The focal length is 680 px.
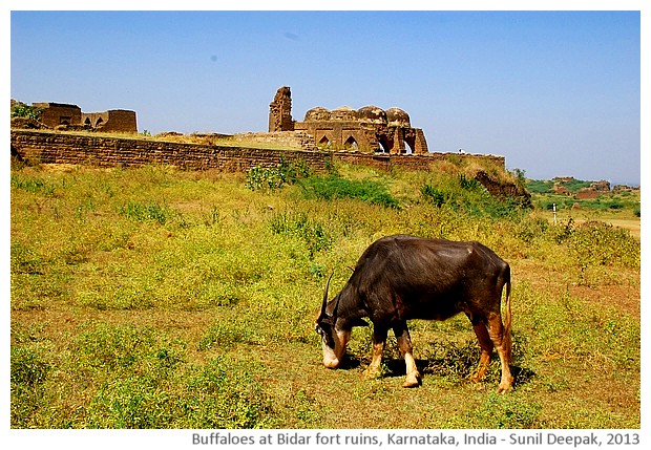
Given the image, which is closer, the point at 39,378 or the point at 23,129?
the point at 39,378

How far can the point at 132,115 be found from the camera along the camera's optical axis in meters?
25.1

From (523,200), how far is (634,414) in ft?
65.8

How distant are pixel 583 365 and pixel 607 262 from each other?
597 cm

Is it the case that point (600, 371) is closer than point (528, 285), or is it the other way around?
point (600, 371)

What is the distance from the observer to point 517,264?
11.3 metres

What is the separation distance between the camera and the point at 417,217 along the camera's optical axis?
43.6 ft

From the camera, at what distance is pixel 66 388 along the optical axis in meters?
5.06

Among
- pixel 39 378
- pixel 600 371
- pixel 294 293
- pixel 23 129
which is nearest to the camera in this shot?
pixel 39 378

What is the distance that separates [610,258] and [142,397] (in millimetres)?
9533

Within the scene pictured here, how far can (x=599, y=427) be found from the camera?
4.61m

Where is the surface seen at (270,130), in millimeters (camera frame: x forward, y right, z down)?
(28891, -2353, -4035)

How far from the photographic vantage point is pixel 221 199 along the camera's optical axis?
586 inches

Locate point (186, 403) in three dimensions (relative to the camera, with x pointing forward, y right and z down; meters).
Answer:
(4.67, -0.96, 1.23)

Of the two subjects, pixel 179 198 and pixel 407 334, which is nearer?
pixel 407 334

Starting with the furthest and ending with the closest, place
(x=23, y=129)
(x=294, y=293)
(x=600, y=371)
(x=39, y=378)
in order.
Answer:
1. (x=23, y=129)
2. (x=294, y=293)
3. (x=600, y=371)
4. (x=39, y=378)

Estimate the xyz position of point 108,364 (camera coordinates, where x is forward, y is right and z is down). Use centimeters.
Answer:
(561, -180, 116)

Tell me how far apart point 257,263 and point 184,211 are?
4497 mm

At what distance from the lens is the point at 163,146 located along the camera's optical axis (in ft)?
57.2

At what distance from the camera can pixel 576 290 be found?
976cm

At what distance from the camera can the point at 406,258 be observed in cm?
570

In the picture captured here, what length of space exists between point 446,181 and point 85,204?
11.8 meters

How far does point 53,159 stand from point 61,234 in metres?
5.99
